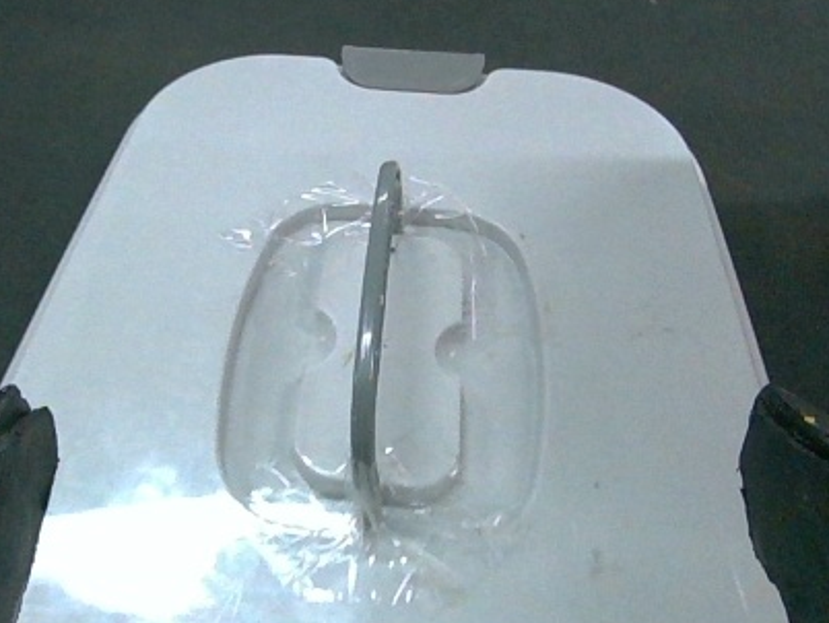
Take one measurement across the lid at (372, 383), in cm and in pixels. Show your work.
Actual size ≈ 21.6 cm
Endpoints: (13, 383), (764, 383)
Size in the image = 764 - 13 = 751 px
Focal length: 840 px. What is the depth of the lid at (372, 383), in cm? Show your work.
Distance = focal length * actual size / size in the image = 840 * 21.6 / 751 = 24.2 cm
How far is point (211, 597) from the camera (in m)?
0.196
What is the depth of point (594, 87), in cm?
34.3
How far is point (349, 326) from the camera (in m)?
0.263
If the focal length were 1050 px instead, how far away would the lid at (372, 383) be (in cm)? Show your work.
Distance = focal length * actual size / size in the image = 1050 * 21.6 / 751 = 30.2 cm
